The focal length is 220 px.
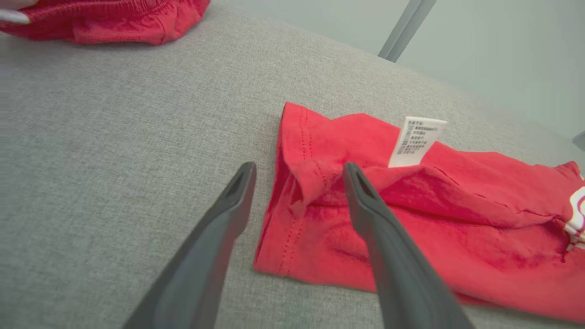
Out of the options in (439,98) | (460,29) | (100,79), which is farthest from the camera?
(460,29)

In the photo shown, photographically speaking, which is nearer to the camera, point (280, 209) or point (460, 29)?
point (280, 209)

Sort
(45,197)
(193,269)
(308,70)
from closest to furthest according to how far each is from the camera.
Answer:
(193,269), (45,197), (308,70)

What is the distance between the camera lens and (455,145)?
240mm

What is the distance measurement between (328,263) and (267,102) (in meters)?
0.134

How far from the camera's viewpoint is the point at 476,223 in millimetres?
164

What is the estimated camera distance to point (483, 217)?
159mm

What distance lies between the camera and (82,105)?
0.143 metres

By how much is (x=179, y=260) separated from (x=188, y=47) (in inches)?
8.36

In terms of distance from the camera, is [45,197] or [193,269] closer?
[193,269]

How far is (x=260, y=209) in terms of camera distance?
5.44 inches

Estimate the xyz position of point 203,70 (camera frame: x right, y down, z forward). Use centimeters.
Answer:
(-7.9, -7.8, 19.7)

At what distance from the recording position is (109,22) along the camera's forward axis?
17.6cm

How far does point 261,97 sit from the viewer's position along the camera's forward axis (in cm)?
19.6

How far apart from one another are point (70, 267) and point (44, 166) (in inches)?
2.38

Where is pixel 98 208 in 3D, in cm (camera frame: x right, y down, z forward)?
(-10.2, 2.6, 11.3)

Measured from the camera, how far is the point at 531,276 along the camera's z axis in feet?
0.517

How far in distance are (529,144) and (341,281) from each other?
38.7cm

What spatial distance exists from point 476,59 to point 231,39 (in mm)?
801

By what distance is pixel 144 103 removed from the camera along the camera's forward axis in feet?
0.515

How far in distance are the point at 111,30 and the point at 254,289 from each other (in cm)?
22.2

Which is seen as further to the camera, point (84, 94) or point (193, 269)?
point (84, 94)

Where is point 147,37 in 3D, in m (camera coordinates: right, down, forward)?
(-0.124, -0.103, 0.187)
